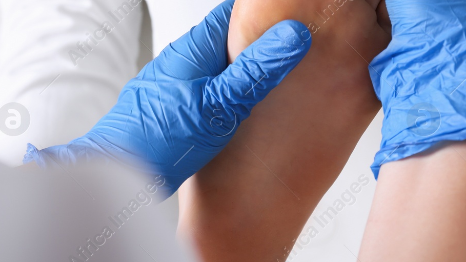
In this image, the depth of the blue nitrile glove at pixel column 185, row 100 is roughly 42.1 cm.
The surface at column 216, row 103 lies at roughly 41.4 cm from the camera.
The blue nitrile glove at pixel column 185, row 100 and the surface at column 352, row 99 are 8.7 cm apart.
The segment joining the surface at column 216, row 103 and the surface at column 325, row 7 has a length of 7.7 cm.
The distance from the camera to the surface at column 325, row 7 is 43.3 cm.
